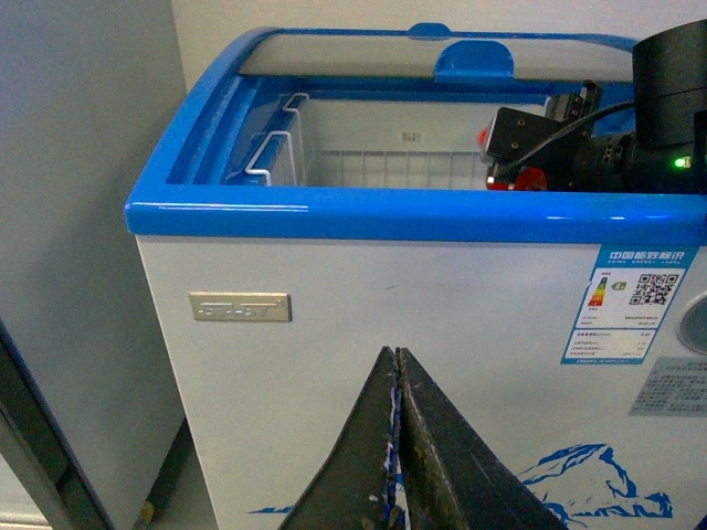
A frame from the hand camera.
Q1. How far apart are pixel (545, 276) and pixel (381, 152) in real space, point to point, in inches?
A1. 19.3 in

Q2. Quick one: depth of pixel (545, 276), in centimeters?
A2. 28.0 cm

